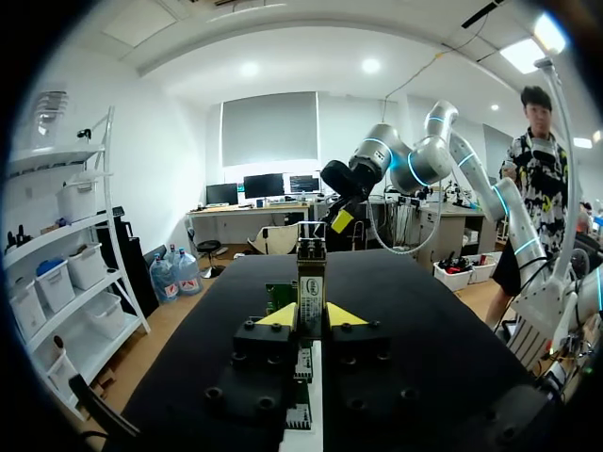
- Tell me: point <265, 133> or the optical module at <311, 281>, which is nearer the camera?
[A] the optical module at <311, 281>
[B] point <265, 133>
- [A]
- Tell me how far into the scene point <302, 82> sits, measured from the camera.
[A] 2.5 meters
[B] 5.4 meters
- [A]
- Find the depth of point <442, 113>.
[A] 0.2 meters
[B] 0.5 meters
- [B]
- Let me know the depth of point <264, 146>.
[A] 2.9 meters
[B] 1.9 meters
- [A]
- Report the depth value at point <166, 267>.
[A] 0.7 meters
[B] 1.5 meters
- [B]
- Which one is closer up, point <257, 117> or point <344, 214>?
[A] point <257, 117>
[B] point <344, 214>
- [B]
